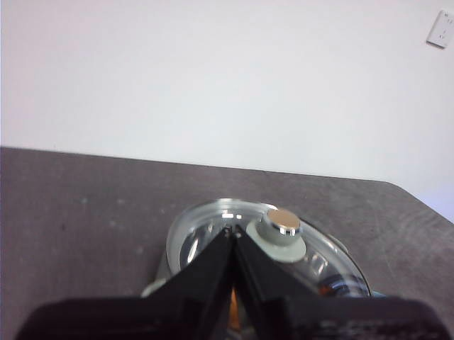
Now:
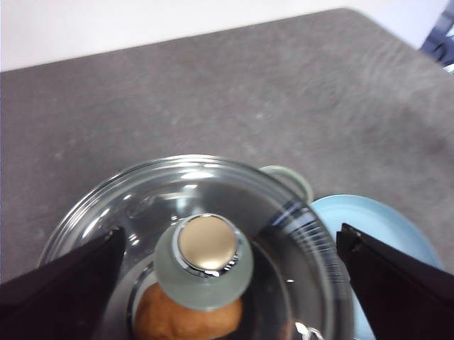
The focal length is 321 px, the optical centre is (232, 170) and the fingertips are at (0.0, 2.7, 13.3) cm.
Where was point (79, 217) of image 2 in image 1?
[189, 218]
